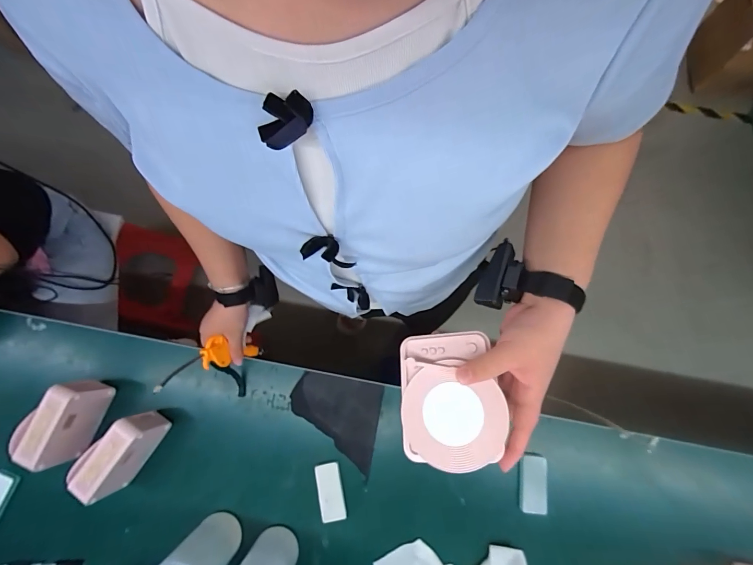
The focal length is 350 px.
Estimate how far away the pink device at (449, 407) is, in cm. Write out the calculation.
Endpoints: (454, 332), (454, 474)
Physical span: about 14.7 cm
Span in pixels = 474 - 332 = 142 px
Distance from the camera = focal length * physical span / span in pixels = 350 * 14.7 / 142 = 36.2 cm
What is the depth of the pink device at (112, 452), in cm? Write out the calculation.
Endpoints: (159, 413), (75, 498)
Physical span: about 20.4 cm
Span in pixels = sqrt((159 - 75)^2 + (498 - 413)^2) = 120 px
Distance from the camera = focal length * physical span / span in pixels = 350 * 20.4 / 120 = 59.5 cm
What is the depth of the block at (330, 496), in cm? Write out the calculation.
Endpoints: (325, 463), (335, 522)
Physical span: about 10.4 cm
Span in pixels = sqrt((335 - 325)^2 + (522 - 463)^2) = 60 px
Distance from the camera = focal length * physical span / span in pixels = 350 * 10.4 / 60 = 60.7 cm
